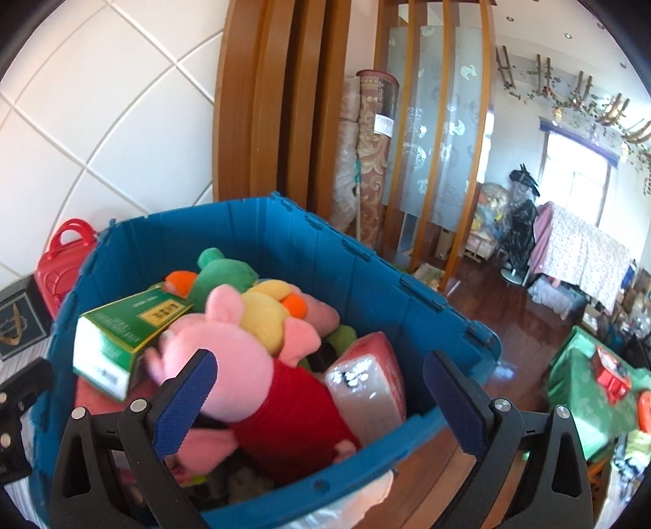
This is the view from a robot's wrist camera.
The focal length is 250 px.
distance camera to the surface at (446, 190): 114 cm
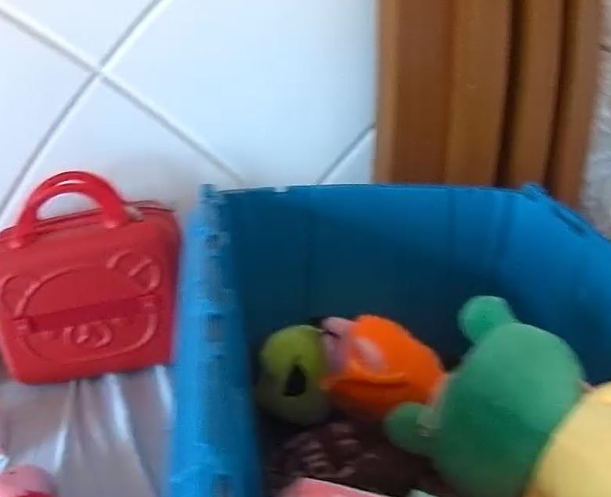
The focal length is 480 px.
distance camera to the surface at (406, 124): 77 cm
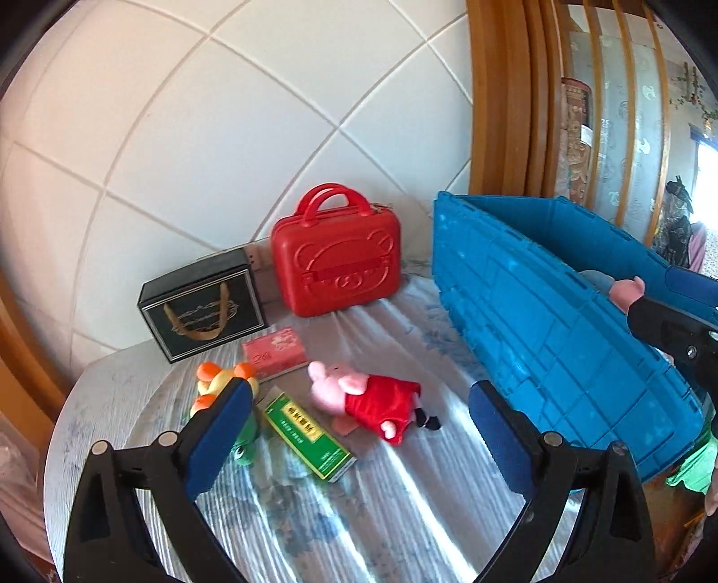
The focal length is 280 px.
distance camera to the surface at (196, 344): 56 cm
